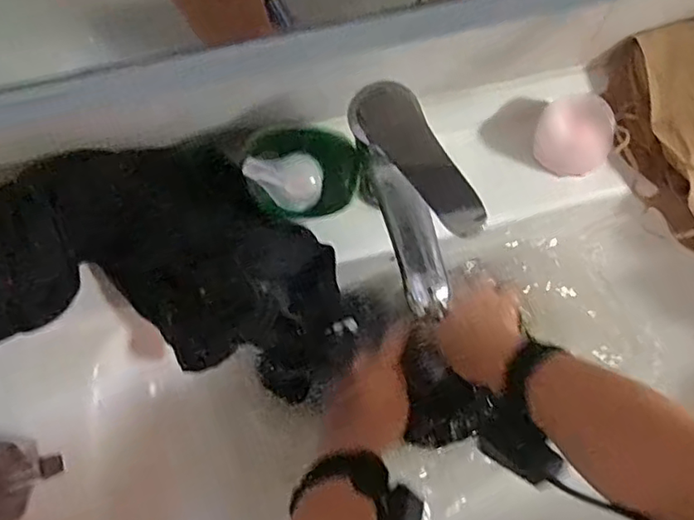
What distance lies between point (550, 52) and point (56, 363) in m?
0.497

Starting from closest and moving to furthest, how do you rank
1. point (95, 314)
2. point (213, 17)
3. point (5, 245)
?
1. point (5, 245)
2. point (213, 17)
3. point (95, 314)

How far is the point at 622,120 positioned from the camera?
50.2cm

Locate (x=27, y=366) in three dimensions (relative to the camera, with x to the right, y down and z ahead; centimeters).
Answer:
(-25.0, 8.1, 51.7)

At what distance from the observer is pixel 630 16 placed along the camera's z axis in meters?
0.473

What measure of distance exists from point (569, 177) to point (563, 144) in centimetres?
3.1

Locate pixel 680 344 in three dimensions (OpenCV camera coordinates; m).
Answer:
(0.312, 0.079, 0.536)

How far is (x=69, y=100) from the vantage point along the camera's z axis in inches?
20.87

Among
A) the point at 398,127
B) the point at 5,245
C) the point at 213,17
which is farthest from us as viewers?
the point at 213,17

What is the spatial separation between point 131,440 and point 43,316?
153mm

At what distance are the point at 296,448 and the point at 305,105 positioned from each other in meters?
0.314

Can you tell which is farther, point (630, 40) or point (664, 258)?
point (664, 258)

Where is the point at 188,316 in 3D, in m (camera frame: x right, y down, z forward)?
(-0.120, 0.042, 0.484)

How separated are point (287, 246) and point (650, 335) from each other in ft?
1.167

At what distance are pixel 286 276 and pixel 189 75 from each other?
0.182m

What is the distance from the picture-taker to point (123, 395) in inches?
21.05

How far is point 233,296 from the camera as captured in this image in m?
0.494

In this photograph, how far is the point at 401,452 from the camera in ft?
1.881

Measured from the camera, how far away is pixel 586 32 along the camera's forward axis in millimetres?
497

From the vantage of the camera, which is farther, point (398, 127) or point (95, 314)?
point (95, 314)

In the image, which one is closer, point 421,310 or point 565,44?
point 421,310

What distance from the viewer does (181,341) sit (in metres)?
0.484

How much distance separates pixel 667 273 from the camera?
53.6 centimetres
